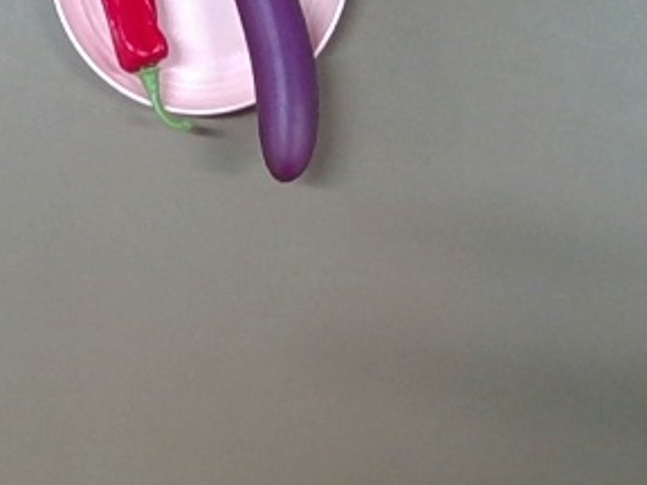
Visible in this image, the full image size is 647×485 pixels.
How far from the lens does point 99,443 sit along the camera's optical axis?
0.651 m

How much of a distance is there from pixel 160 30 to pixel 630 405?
1.432 ft

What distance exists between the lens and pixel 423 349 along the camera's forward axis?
65.0 cm

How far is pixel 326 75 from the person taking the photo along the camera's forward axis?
0.610m

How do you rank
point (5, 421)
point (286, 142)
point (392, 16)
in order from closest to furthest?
point (286, 142)
point (392, 16)
point (5, 421)

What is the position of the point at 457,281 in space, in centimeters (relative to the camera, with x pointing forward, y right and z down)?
(64.3, 9.5, 2.9)

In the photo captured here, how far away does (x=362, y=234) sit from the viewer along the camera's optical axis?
0.632 m

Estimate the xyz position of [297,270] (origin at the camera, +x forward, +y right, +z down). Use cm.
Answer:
(63.4, -2.0, 2.1)

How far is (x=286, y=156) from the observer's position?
55.5 cm

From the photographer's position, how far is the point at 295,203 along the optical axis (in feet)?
2.051

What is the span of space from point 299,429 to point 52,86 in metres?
0.311

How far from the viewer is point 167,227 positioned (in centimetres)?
62.3

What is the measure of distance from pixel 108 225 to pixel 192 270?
6.9cm

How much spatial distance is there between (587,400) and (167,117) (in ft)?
1.214

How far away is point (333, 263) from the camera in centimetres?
63.5

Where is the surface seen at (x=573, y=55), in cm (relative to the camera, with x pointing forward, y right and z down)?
(61.7, 16.8, -12.7)

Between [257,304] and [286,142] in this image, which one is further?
[257,304]

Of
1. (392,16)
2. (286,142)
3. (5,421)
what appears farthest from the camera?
(5,421)

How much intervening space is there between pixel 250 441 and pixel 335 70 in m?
0.281

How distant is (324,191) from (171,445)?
0.226 metres

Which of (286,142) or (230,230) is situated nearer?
(286,142)

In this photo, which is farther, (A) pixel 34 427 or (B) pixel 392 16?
(A) pixel 34 427

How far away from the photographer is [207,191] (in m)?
0.620
